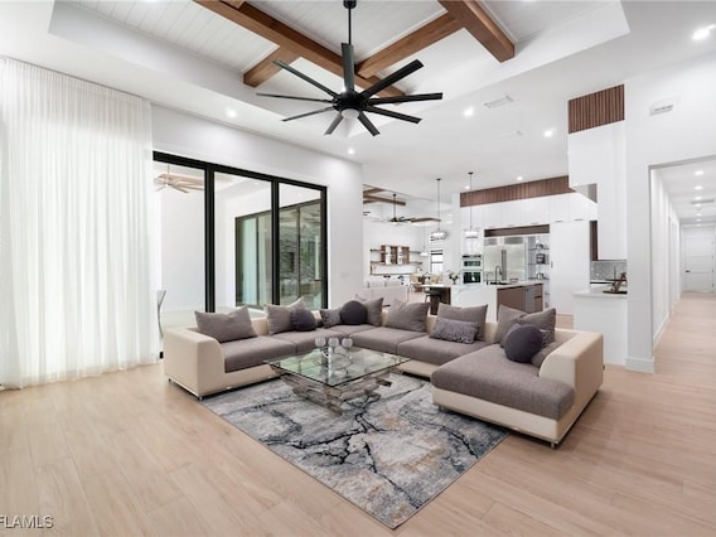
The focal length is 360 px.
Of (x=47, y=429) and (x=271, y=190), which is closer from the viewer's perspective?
(x=47, y=429)

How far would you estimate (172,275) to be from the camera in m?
5.33

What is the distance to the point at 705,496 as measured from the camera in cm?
194

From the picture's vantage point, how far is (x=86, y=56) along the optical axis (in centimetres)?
376

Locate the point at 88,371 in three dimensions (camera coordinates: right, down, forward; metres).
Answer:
(-3.10, 1.19, 4.27)

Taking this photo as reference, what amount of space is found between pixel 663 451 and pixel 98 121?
6.30 meters

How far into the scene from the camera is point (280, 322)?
4.62 m

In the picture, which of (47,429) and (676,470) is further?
(47,429)

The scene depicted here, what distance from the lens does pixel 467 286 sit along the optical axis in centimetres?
693

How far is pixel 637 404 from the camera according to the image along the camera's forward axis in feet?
10.5

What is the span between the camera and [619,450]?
242 centimetres

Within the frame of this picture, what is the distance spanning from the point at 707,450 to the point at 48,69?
6901 mm

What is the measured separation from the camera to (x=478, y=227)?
32.3 ft

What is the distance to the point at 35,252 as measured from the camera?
3963 mm

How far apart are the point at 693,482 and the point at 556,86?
4068mm

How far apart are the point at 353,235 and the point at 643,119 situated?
4.84 metres

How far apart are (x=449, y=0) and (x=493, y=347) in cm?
315

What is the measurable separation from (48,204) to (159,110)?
1.83 meters

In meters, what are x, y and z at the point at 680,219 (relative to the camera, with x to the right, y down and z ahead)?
(10.97, -1.65, 11.90)

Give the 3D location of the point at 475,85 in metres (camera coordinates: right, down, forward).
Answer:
(1.42, -2.20, 4.28)

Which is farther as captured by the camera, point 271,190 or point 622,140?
point 271,190

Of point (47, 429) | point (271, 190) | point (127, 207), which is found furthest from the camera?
point (271, 190)

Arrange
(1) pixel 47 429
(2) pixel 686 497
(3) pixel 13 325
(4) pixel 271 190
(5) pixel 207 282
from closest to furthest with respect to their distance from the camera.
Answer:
(2) pixel 686 497 → (1) pixel 47 429 → (3) pixel 13 325 → (5) pixel 207 282 → (4) pixel 271 190
